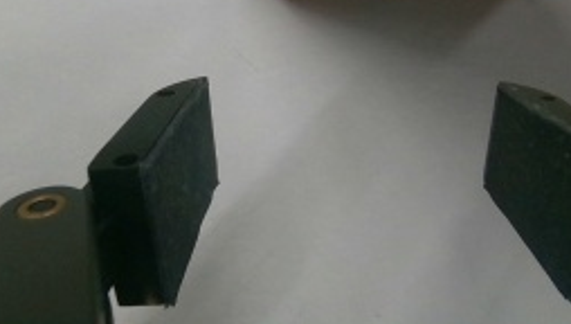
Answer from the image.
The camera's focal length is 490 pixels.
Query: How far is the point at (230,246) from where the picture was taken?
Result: About 13.2 cm
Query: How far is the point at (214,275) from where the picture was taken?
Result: About 12.8 cm
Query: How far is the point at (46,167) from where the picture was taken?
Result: About 13.6 cm
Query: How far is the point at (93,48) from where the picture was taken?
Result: About 15.6 cm
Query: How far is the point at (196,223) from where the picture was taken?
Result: About 9.1 cm
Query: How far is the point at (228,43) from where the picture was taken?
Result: About 16.4 cm
